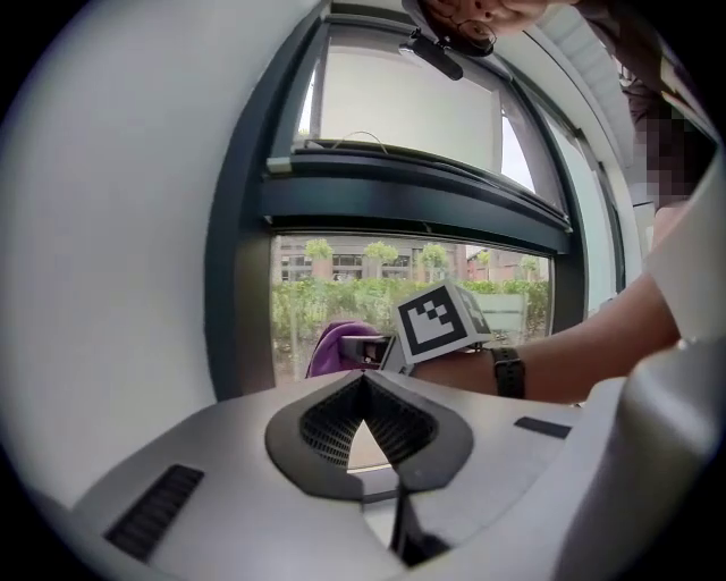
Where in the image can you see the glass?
(342, 329)

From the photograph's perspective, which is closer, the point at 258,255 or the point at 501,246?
the point at 258,255

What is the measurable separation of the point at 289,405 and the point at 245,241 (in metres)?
0.204

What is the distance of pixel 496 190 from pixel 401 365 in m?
0.355

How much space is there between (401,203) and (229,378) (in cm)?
32.8

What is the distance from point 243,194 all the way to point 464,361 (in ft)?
0.948

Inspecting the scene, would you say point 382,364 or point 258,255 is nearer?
point 382,364

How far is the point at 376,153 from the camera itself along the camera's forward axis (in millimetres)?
210

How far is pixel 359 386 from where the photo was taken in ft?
0.313

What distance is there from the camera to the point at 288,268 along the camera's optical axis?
30.6 cm

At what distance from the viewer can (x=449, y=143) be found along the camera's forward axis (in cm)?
50.6

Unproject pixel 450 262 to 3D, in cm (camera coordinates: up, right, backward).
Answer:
(6.2, 20.5, -37.5)

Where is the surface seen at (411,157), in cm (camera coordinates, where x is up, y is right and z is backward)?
(20.9, 7.5, -22.6)

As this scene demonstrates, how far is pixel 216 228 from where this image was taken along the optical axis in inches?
6.07

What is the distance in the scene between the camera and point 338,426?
7.5 cm

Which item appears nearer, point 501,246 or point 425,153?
point 425,153

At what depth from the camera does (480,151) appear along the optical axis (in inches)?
20.87

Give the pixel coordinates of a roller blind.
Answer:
(408,98)

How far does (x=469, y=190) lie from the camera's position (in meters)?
0.247
